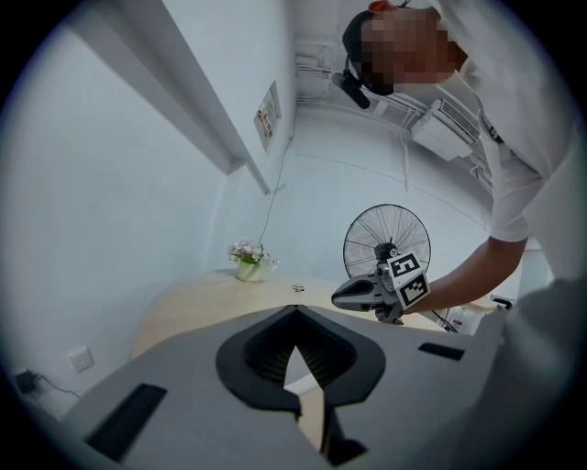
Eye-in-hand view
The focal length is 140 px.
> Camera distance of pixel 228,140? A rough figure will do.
about 74 centimetres
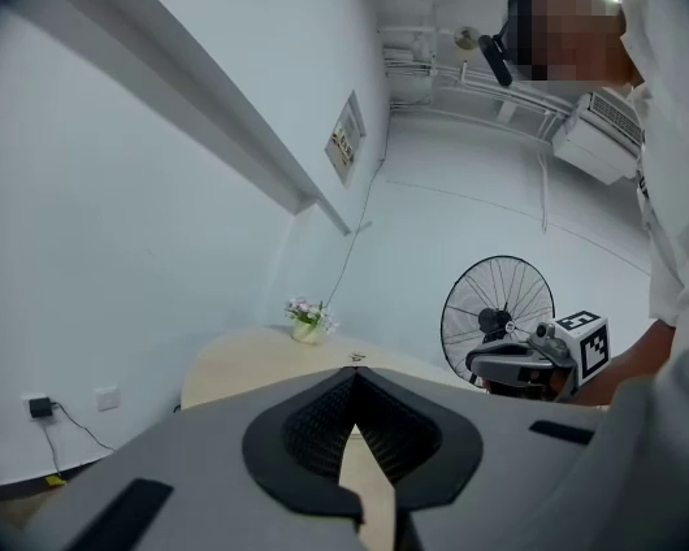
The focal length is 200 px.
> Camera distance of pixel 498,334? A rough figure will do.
about 95 centimetres
